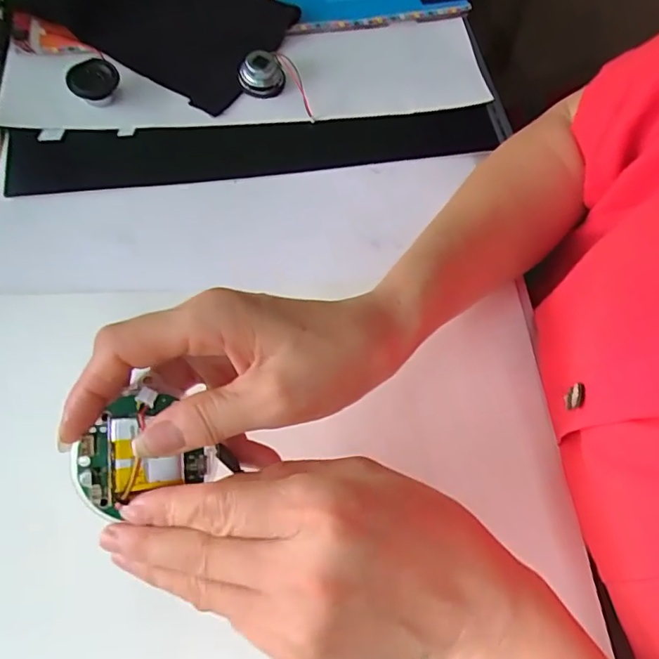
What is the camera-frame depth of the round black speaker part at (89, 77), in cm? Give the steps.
Opposite edges: (65, 79), (119, 79)
Real size across the line of sight ≈ 4.1 cm
Apparent size = 119 - 65 = 54 px
Focal length ≈ 520 px
Distance = focal length · real size / apparent size = 520 · 4.1 / 54 = 39.5 cm
